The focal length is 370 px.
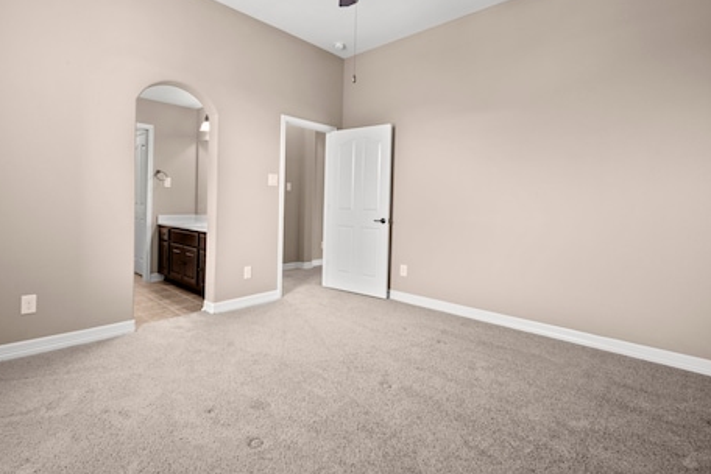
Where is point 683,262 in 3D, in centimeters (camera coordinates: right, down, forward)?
(227, 16, 302)

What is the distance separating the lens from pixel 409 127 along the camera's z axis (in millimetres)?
4252

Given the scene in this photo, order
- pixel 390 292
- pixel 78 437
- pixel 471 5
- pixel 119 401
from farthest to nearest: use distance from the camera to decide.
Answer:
pixel 390 292 → pixel 471 5 → pixel 119 401 → pixel 78 437

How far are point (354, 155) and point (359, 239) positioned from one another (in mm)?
1038

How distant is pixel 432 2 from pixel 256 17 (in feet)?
5.74

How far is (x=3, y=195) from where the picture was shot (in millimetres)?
2091

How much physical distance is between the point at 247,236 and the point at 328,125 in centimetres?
182

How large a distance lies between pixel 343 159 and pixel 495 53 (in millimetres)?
1924

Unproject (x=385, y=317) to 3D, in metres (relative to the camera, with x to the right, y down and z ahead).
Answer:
(0.25, 0.77, 3.76)

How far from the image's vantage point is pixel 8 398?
1.81 metres

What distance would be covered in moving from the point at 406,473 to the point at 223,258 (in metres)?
2.53

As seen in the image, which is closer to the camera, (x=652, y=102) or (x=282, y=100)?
(x=652, y=102)

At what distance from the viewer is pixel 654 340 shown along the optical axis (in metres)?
3.15

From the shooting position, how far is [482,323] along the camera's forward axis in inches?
150

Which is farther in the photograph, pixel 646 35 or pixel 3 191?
pixel 646 35

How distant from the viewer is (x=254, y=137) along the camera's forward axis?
368cm

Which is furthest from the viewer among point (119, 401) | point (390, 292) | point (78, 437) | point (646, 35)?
point (390, 292)

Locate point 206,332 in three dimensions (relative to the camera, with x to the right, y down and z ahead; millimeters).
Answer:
(-1281, 799, 2996)

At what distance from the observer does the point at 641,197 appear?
10.2 ft

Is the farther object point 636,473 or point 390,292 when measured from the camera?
point 390,292

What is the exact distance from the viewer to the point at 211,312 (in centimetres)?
347

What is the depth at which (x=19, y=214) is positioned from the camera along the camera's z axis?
2.17 metres

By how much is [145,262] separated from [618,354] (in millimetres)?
5062
